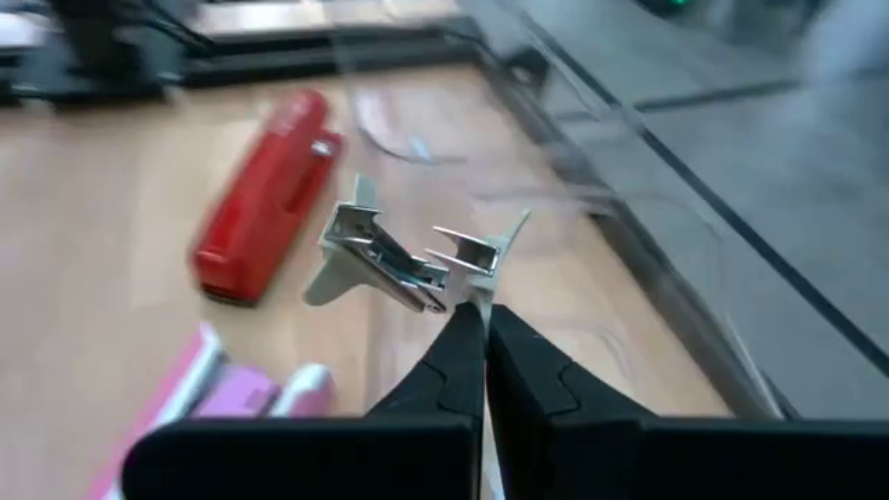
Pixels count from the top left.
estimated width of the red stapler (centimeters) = 5
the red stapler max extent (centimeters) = 16
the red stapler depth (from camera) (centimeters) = 28
